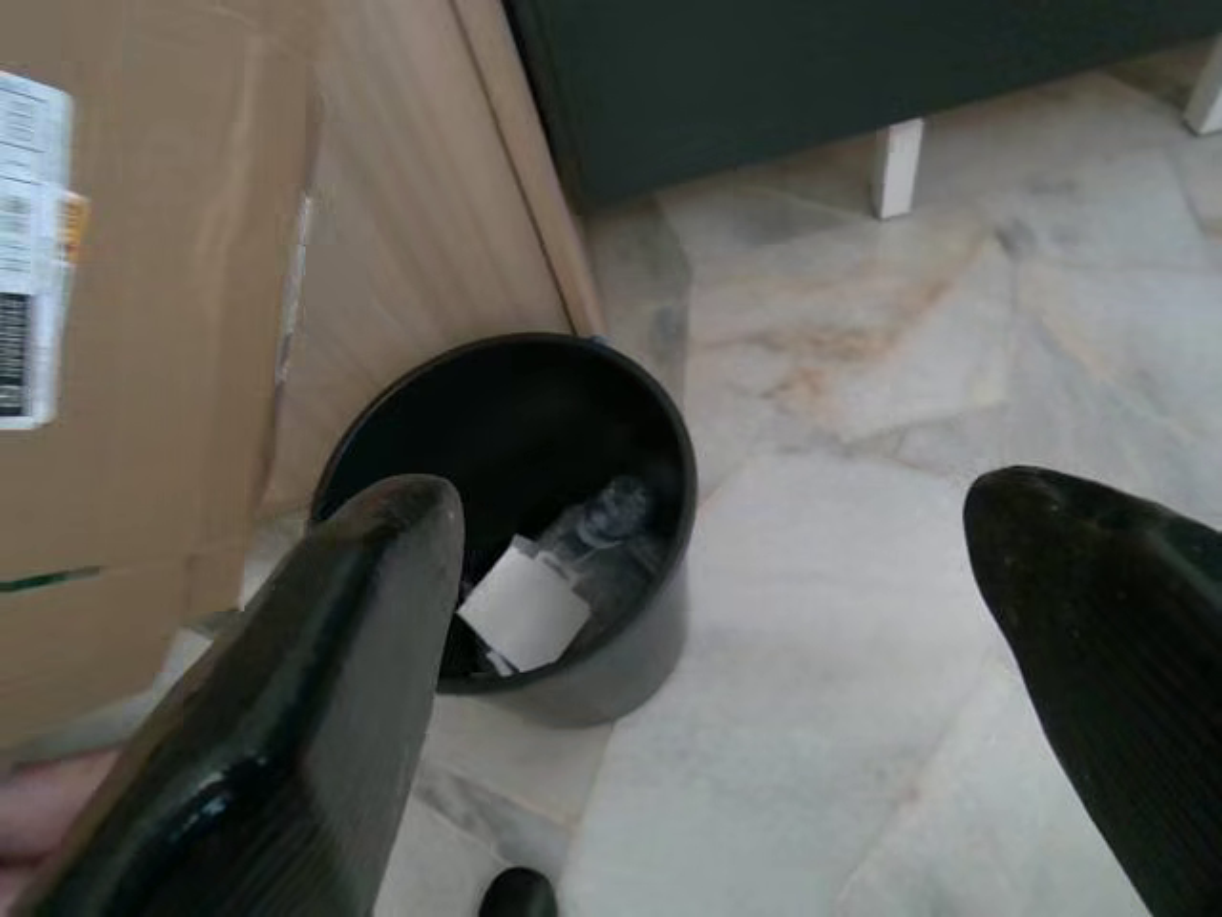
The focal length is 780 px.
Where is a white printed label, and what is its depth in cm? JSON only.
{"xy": [29, 247], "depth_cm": 21.9}
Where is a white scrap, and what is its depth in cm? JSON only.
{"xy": [522, 600], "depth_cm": 70.8}
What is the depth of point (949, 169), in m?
0.964
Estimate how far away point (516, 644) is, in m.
0.692
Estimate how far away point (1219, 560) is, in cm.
6.5
